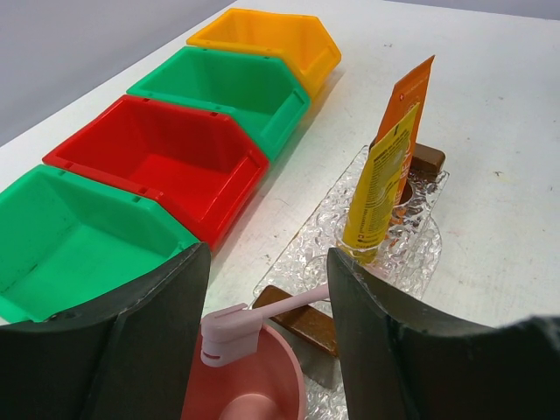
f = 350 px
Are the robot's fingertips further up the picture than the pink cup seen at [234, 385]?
yes
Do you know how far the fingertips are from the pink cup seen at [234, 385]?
approx 12.7 cm
